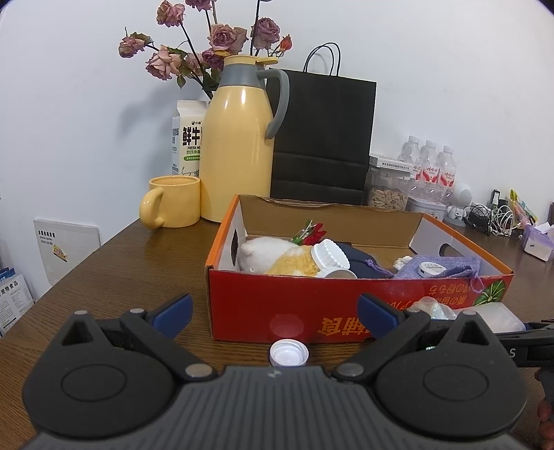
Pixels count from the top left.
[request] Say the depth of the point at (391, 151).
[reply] 26.0 inches
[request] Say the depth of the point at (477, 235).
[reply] 22.6 inches
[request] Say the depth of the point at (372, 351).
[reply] 2.7 inches
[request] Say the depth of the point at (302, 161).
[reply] 22.4 inches
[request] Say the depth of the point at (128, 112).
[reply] 24.7 inches
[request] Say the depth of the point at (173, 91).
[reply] 24.1 inches
